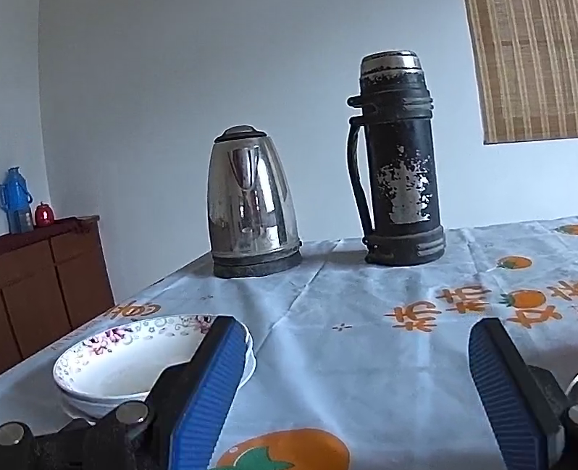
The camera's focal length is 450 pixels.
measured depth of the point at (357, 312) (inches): 20
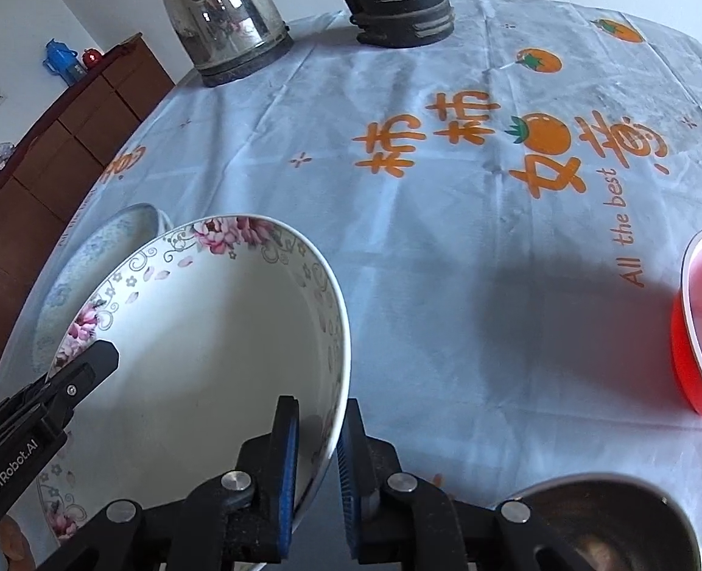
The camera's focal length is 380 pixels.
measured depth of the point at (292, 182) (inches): 12
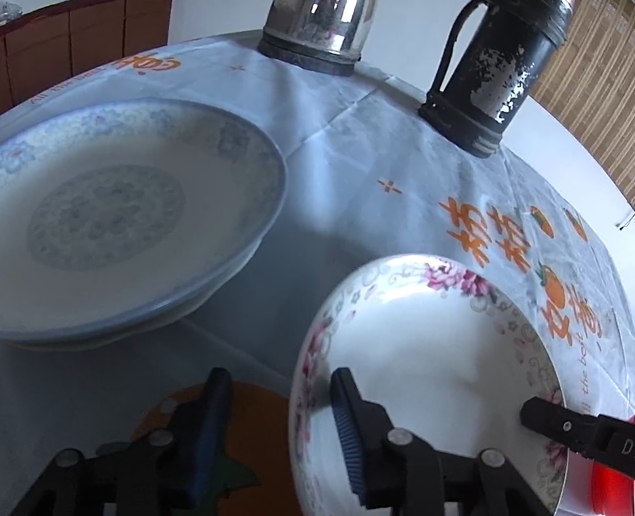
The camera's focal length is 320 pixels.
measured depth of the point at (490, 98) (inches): 14
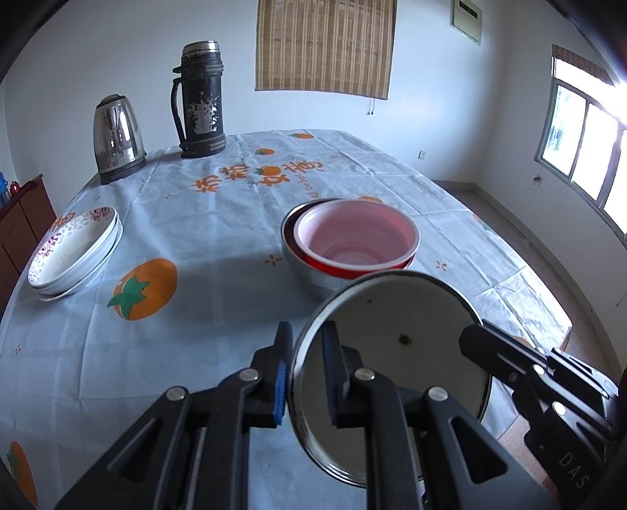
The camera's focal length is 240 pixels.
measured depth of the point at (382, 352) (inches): 5
